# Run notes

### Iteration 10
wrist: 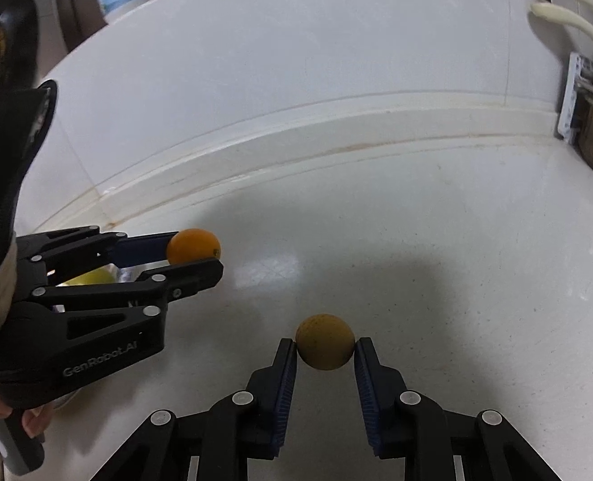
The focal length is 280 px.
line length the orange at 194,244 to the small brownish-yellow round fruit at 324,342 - 9 cm
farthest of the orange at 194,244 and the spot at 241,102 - The spot at 241,102
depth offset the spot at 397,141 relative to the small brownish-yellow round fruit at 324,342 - 19 cm
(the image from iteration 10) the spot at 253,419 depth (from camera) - 7 cm

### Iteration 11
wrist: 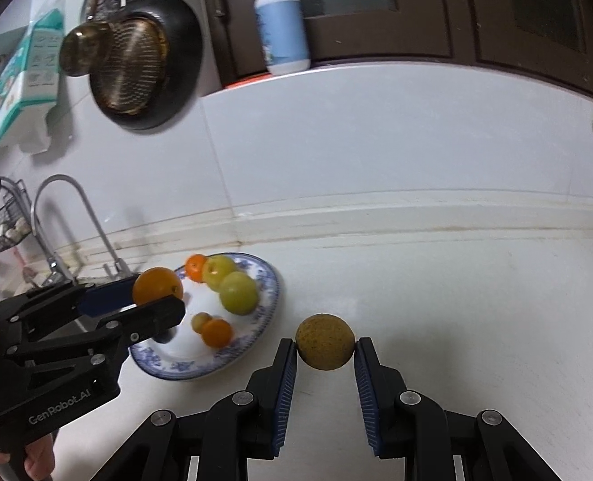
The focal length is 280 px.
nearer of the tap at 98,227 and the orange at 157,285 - The orange
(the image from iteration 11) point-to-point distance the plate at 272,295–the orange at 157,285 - 18 cm
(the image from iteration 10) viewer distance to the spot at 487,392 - 10 cm

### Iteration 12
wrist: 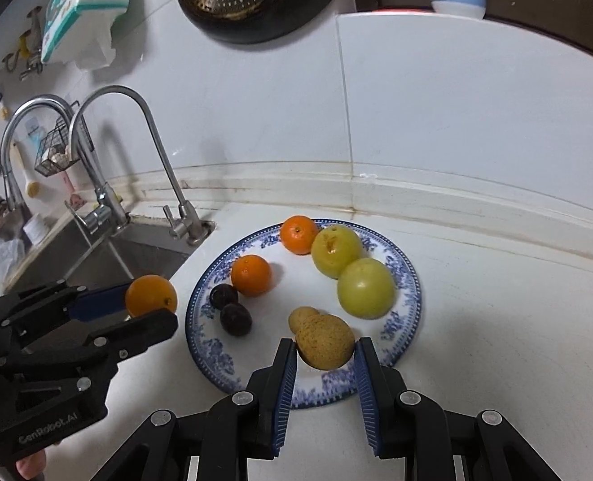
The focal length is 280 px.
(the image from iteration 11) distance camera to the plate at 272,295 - 31 cm
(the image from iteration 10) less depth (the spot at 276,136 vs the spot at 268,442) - The spot at 268,442
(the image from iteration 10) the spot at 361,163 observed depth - 28 cm
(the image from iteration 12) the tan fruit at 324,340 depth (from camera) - 11 cm
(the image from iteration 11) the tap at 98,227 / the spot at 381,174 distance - 45 cm
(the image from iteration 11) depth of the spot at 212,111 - 35 cm
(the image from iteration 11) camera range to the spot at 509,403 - 15 cm
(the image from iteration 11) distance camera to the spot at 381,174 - 36 cm
